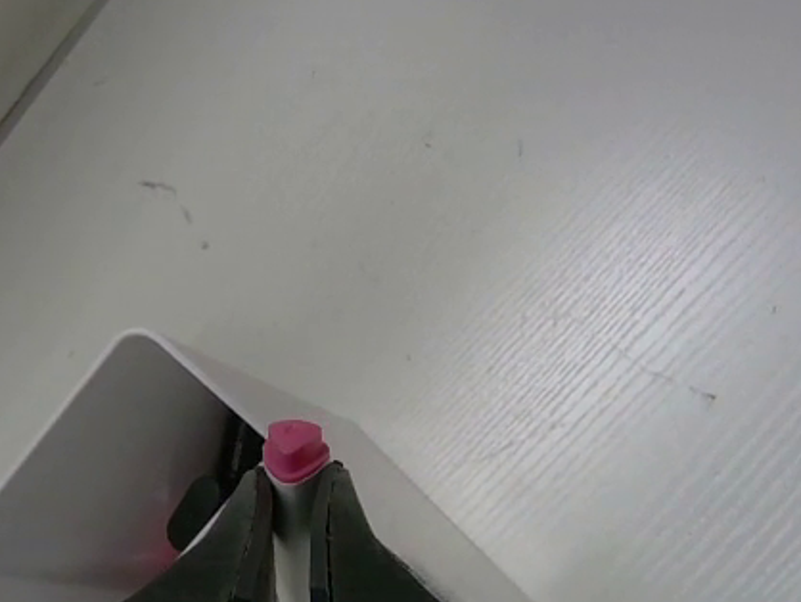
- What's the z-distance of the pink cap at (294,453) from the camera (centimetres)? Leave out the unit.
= 13
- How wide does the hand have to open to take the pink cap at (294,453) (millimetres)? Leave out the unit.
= 12
